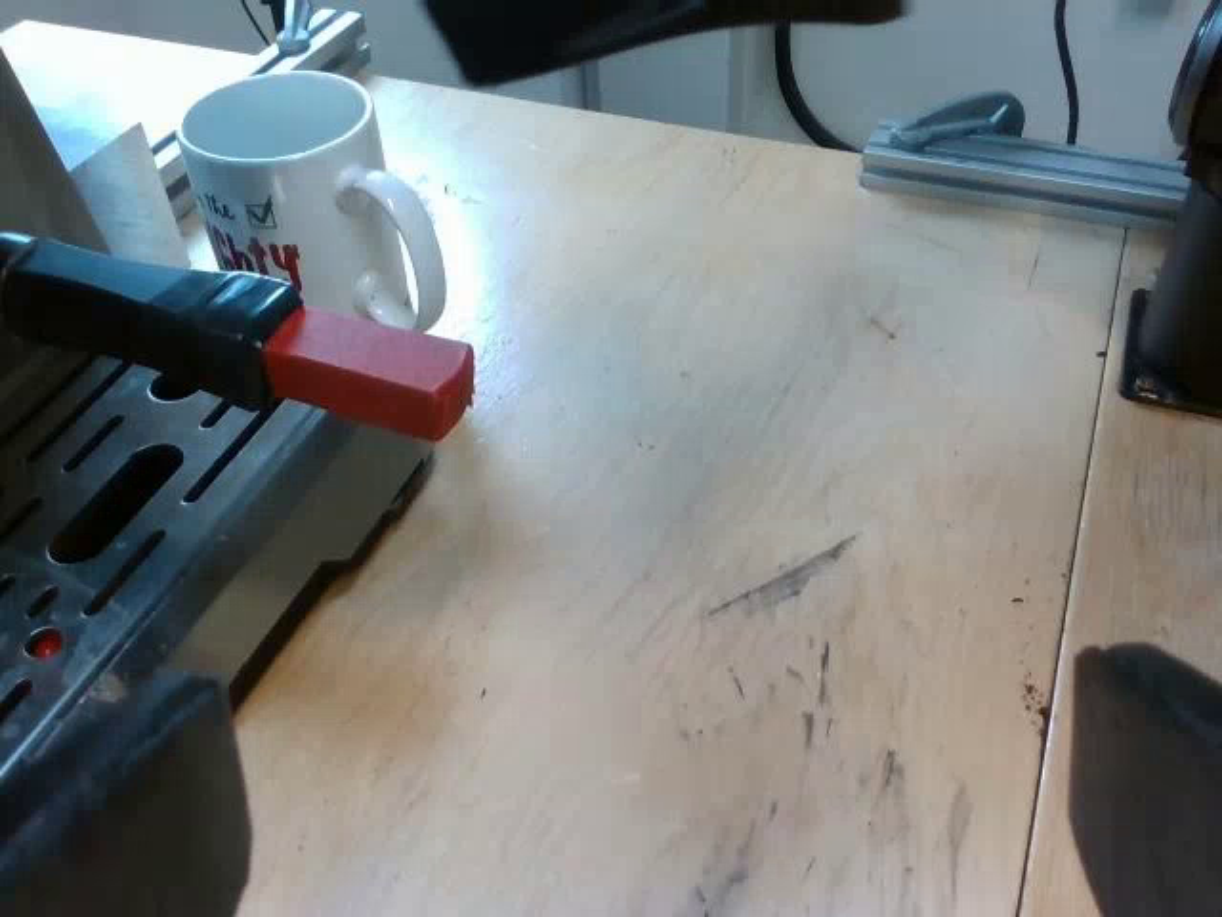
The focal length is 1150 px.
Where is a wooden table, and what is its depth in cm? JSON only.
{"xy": [764, 478], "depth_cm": 46.0}
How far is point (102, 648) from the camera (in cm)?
33.5
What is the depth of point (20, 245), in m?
0.293
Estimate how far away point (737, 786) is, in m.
0.361
